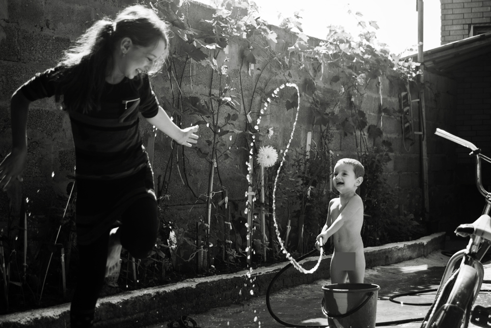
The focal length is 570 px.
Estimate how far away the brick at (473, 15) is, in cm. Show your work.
Endpoints: (461, 14), (483, 16)
True size ~ 45.3 cm
Size in the image = sqrt((483 - 461)**2 + (16 - 14)**2) = 22 px
Depth = focal length * true size / size in the image = 570 * 45.3 / 22 = 1173.7 cm
